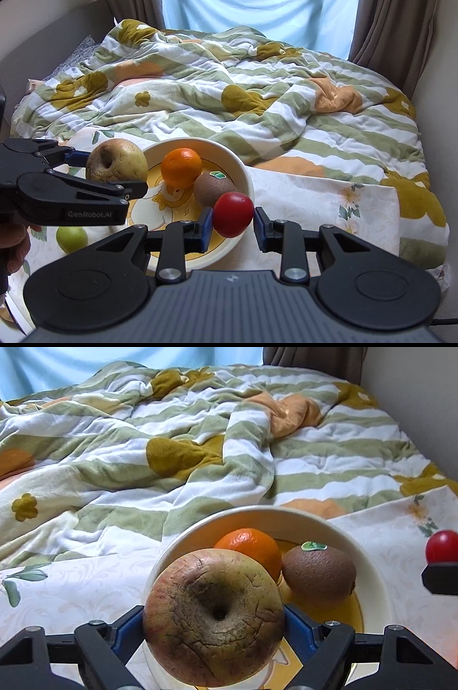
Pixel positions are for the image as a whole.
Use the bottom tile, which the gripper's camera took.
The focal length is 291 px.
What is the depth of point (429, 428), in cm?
71.9
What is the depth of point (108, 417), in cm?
68.6
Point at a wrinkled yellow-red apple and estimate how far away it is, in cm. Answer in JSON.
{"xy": [214, 619], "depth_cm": 11.5}
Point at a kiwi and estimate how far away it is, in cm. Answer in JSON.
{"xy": [319, 576], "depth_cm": 20.5}
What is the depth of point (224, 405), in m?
0.731
